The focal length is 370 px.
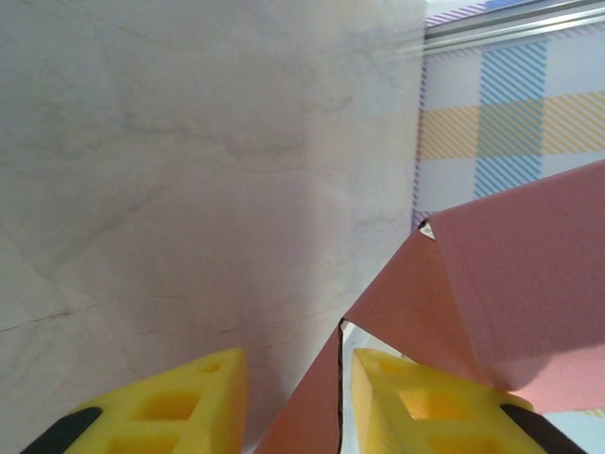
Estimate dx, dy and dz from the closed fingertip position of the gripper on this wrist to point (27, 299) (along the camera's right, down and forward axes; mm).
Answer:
(-96, -10, 37)

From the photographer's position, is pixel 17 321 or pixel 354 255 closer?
pixel 17 321

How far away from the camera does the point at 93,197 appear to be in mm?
148

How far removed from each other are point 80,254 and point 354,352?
0.379 ft

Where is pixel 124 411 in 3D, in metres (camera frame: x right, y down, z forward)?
(-0.030, 0.031, 0.063)

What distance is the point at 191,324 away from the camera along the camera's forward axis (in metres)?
0.195

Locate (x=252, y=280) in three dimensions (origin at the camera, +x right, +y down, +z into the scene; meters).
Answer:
(-0.028, 0.033, 0.238)

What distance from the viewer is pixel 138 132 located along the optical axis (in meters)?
0.164

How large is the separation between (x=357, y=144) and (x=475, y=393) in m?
0.324

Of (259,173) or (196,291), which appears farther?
(259,173)

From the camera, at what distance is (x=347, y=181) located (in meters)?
0.353

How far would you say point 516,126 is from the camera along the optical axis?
567 mm

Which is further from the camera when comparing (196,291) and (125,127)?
(196,291)

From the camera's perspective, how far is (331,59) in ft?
1.027

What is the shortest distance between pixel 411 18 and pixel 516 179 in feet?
0.925

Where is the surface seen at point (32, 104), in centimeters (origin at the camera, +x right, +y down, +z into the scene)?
(-9.2, -4.3, 12.8)

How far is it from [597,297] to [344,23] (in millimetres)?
336

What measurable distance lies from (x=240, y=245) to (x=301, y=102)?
12.1cm

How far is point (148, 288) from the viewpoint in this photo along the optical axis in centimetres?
17.2

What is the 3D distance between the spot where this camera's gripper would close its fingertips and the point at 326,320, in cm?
24.2

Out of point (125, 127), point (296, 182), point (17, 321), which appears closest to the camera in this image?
point (17, 321)

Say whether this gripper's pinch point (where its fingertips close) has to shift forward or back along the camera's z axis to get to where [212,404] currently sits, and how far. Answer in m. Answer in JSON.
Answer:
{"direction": "back", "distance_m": 0.028}

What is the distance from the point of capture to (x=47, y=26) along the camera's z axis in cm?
13.1

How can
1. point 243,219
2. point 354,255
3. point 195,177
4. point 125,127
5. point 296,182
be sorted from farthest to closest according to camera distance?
1. point 354,255
2. point 296,182
3. point 243,219
4. point 195,177
5. point 125,127

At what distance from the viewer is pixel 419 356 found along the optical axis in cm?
7.4

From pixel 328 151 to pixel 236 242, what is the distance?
13.6 centimetres

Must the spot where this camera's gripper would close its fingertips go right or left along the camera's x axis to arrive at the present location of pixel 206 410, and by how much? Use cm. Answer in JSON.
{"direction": "left", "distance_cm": 1.6}
